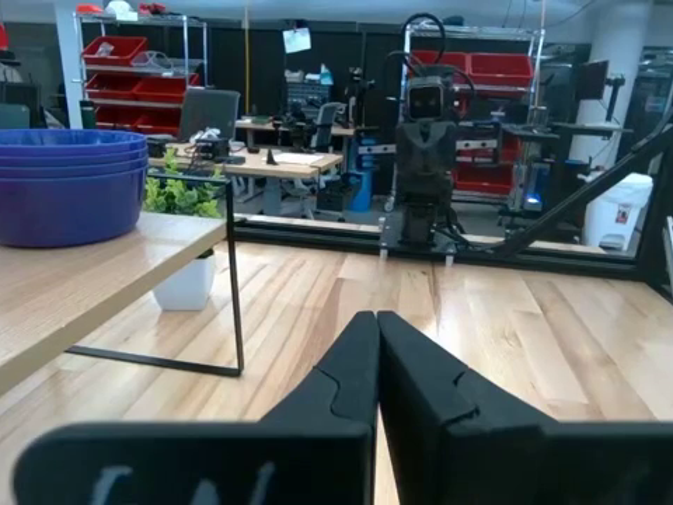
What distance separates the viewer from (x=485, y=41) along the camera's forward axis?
12.340 ft

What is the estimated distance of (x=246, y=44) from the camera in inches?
152.15

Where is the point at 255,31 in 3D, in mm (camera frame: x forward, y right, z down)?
(3854, -683, -1870)

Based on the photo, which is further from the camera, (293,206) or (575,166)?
(575,166)

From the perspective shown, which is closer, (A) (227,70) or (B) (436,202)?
(B) (436,202)

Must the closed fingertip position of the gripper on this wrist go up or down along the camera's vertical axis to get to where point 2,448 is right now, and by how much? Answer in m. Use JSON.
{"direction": "down", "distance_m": 0.125}

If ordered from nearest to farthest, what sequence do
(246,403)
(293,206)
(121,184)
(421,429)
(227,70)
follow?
(421,429)
(121,184)
(246,403)
(293,206)
(227,70)

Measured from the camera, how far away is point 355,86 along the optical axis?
3.695m

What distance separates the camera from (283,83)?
3.873m

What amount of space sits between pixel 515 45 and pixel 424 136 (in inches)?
148.87

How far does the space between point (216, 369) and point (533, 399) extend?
0.298 meters

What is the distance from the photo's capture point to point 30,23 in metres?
3.963

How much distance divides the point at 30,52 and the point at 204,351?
15.669 feet

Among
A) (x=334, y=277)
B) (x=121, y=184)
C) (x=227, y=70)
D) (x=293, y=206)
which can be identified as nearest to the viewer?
(x=121, y=184)

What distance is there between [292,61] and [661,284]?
145.13 inches

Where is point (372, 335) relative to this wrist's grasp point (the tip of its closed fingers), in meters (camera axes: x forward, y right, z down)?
(-0.020, -0.003, -0.004)

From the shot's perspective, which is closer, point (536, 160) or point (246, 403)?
point (246, 403)

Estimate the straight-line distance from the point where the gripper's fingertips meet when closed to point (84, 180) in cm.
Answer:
24.5

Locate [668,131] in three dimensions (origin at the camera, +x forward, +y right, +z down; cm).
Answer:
(65.8, 48.4, -17.7)

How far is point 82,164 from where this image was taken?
27.4 centimetres

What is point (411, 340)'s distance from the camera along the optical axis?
8.6cm

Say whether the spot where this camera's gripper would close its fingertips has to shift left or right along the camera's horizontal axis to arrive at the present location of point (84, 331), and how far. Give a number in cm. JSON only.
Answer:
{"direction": "left", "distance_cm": 13.4}

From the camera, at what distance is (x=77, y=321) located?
0.216 metres

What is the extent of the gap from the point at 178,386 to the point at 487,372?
11.71 inches

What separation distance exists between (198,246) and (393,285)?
14.69 inches

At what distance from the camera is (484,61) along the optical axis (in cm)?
373.4

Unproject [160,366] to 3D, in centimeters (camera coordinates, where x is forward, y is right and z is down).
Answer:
(43.6, -17.0, 11.1)
